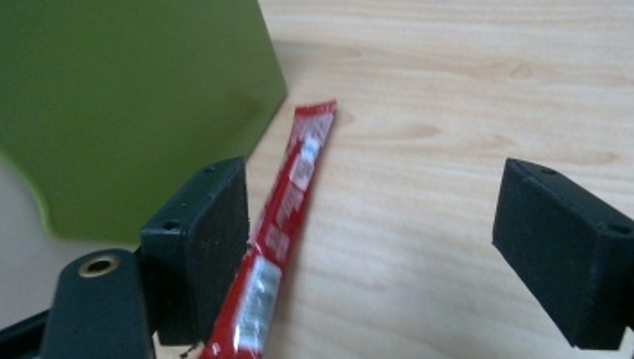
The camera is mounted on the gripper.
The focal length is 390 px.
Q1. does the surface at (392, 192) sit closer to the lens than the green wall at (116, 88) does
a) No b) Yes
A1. a

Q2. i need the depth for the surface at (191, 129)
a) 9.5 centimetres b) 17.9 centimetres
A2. b

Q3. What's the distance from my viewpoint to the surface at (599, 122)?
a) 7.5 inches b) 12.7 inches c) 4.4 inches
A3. a

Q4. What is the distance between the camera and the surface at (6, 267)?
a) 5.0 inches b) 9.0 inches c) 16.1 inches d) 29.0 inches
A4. a

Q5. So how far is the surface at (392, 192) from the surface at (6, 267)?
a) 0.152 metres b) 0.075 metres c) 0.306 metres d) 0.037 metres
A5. a

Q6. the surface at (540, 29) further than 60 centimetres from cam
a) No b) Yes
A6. a

